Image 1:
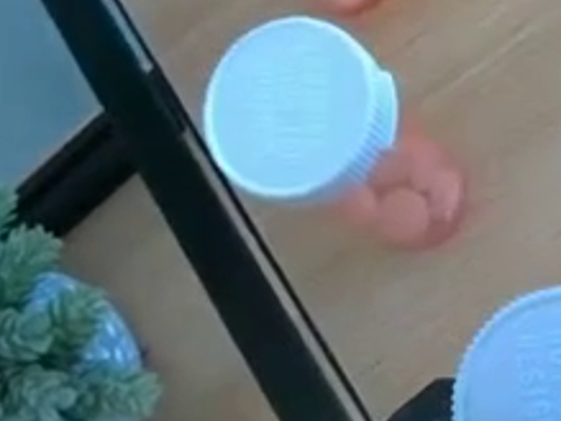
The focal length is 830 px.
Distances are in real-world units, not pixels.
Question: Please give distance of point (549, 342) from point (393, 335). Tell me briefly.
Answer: Looks like 8.8 centimetres.

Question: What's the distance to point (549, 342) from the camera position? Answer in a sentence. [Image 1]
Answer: It's 8.6 centimetres away.

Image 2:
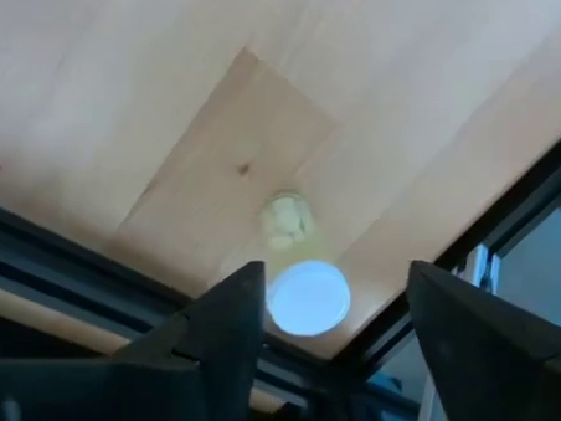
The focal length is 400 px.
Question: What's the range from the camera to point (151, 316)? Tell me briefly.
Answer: Somewhere near 17.8 centimetres.

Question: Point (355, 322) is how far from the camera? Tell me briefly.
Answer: 22.2 centimetres, roughly.

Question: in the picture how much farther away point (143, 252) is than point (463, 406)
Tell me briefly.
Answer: 11.3 centimetres more distance.

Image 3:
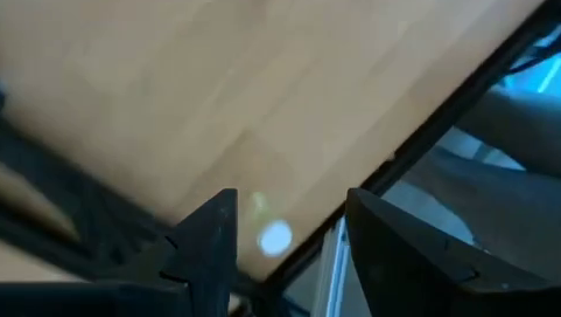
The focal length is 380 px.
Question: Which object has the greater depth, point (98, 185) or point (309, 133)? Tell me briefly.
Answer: point (309, 133)

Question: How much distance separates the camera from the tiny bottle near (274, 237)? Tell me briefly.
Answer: 38.9 centimetres, roughly.

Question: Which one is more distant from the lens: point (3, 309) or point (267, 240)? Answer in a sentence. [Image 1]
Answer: It would be point (3, 309).

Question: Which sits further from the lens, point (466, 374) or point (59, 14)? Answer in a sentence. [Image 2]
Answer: Point (59, 14) is more distant.

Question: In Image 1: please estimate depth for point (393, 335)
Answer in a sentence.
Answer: The camera is 17.2 centimetres from point (393, 335).

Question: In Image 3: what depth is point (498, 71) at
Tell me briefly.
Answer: 39.5 centimetres, roughly.

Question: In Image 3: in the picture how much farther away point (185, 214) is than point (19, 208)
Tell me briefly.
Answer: by 7.0 centimetres

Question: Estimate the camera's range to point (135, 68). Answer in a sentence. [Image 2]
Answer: It's about 14.6 centimetres away.

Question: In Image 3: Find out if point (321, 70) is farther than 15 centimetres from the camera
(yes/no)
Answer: Yes

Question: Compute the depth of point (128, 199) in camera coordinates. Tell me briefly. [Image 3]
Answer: Somewhere near 30.6 centimetres.

